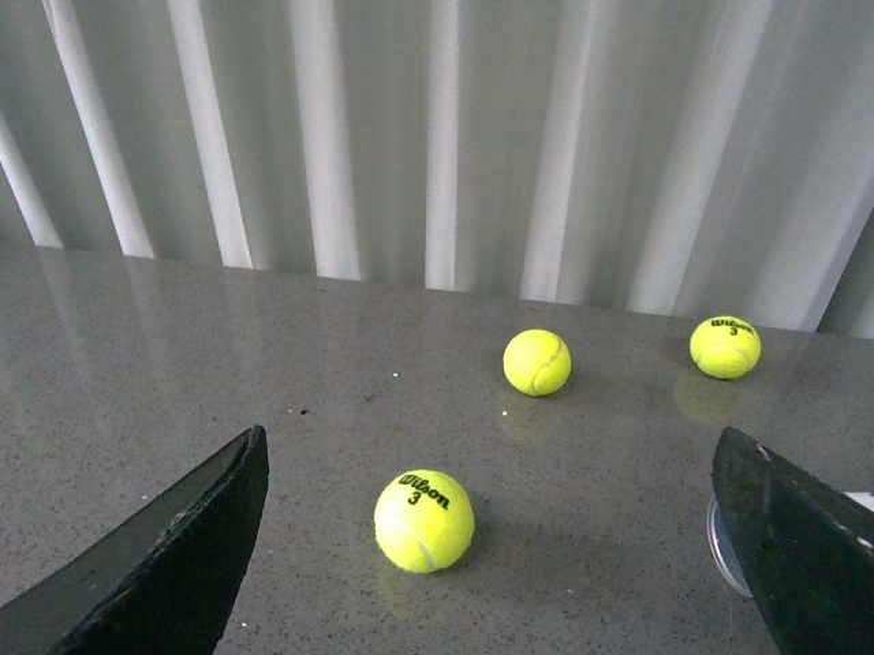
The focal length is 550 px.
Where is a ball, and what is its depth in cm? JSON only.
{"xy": [424, 515], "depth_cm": 34.8}
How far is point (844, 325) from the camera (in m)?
0.694
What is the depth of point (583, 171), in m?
0.638
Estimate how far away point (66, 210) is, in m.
0.817
